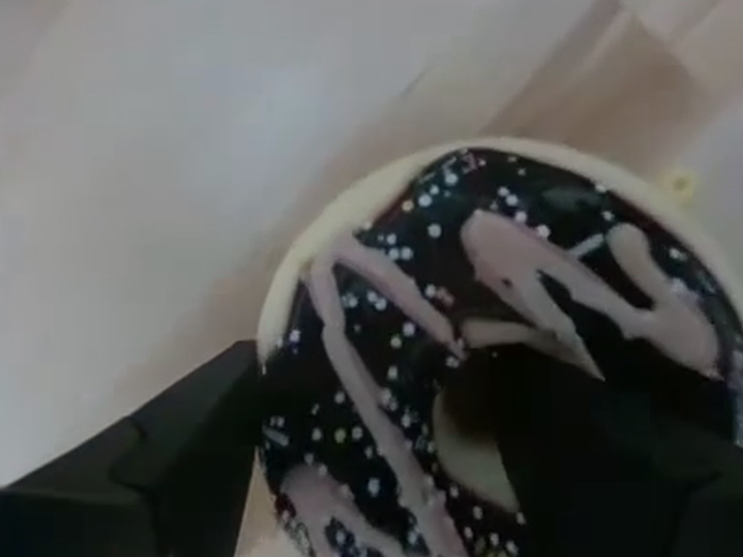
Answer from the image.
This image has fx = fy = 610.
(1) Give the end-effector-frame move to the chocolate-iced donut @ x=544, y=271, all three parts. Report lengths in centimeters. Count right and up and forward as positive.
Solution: [+2.0, +2.5, -1.9]
